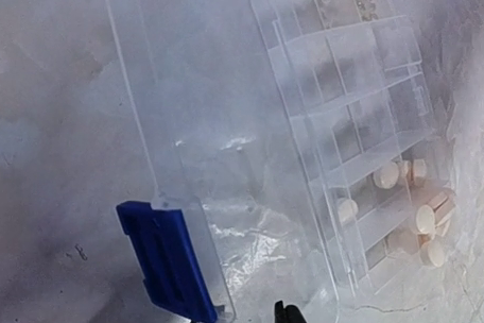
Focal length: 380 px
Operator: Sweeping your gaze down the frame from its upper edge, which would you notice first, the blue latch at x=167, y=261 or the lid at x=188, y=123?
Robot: the lid
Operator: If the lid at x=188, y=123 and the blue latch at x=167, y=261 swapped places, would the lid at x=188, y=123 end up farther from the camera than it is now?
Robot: no
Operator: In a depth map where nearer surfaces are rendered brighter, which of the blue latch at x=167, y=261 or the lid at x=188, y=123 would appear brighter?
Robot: the blue latch
